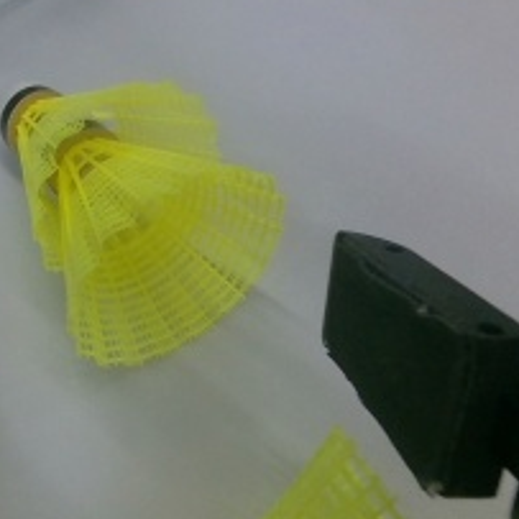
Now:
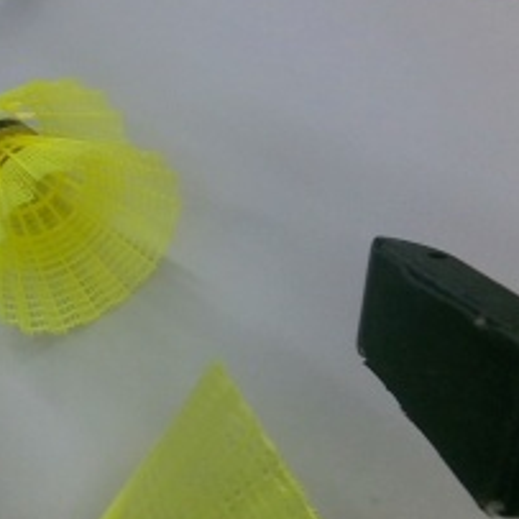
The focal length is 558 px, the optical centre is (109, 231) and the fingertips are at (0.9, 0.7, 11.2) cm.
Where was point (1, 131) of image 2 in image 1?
[79, 133]
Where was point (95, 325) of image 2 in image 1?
[173, 358]
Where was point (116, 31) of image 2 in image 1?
[194, 25]
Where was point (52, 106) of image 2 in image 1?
[136, 108]
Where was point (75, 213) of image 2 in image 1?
[153, 229]
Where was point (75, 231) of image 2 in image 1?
[153, 249]
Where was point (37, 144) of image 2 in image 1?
[125, 153]
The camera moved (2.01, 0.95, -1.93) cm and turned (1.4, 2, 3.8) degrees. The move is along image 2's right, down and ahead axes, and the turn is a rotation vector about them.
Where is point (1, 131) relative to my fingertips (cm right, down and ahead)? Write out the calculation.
In image 1: (79, 133)
Lens distortion: small
Corrected for the turn = (79, 133) rotated by (-1.4, -2, -3.8) degrees = (54, 150)
Disparity in x = 54 - 1 = 53 px
Pixels from centre = 54 - 109 = -55 px
Depth = (focal length * move right - pixels from centre * move ahead) / disparity = (558 * 2.01 - (-55) * (-1.93)) / 53 = (1121.58 - 106.15) / 53 = 1015.43 / 53 = 19.2 cm
Right of the camera = (x - centre x) * depth / focal length = (1 - 109) * 19.2 / 558 = -3.7 cm
Down from the camera = (y - centre y) * depth / focal length = (131 - 231) * 19.2 / 558 = -3.4 cm
Offset = (right, down, depth) - fingertips = (-3.7, -3.4, 19.2) - (0.9, 0.7, 11.2) = (-4.6, -4.1, 8.0) cm
Between the fingers? no
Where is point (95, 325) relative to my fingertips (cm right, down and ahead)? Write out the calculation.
In image 1: (173, 358)
Lens distortion: small
Corrected for the turn = (173, 358) rotated by (-1.4, -2, -3.8) degrees = (162, 368)
Disparity in x = 162 - 95 = 67 px
Pixels from centre = 162 - 109 = 53 px
Depth = (focal length * move right - pixels from centre * move ahead) / disparity = (558 * 2.01 - 53 * (-1.93)) / 67 = (1121.58 - (-102.29)) / 67 = 1223.87 / 67 = 18.3 cm
Right of the camera = (x - centre x) * depth / focal length = (95 - 109) * 18.3 / 558 = -0.5 cm
Down from the camera = (y - centre y) * depth / focal length = (325 - 231) * 18.3 / 558 = 3.1 cm
Offset = (right, down, depth) - fingertips = (-0.5, 3.1, 18.3) - (0.9, 0.7, 11.2) = (-1.4, 2.4, 7.1) cm
Between the fingers? no
